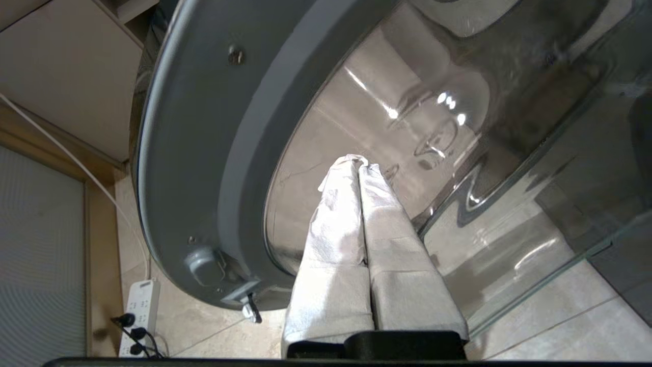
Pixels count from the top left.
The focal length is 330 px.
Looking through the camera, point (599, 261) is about 70 centimeters away.
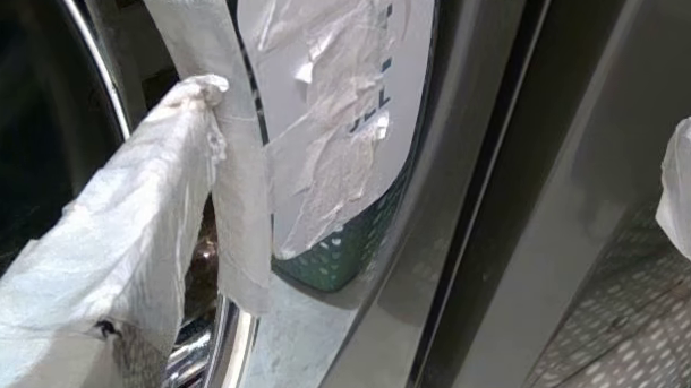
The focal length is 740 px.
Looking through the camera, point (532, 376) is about 61 centimeters away.
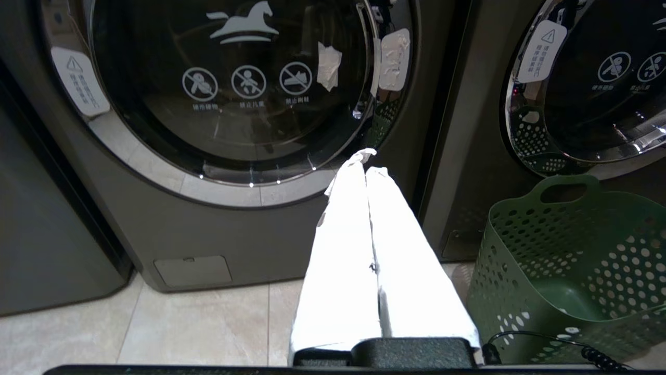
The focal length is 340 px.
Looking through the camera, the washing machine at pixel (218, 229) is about 73 centimeters away.
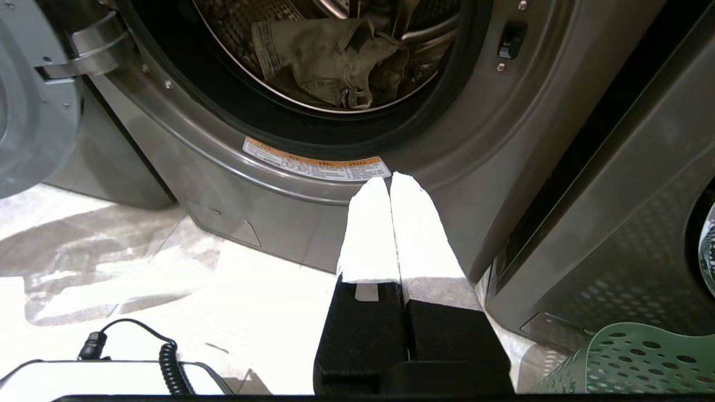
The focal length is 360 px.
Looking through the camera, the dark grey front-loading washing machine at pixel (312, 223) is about 64 centimeters away.
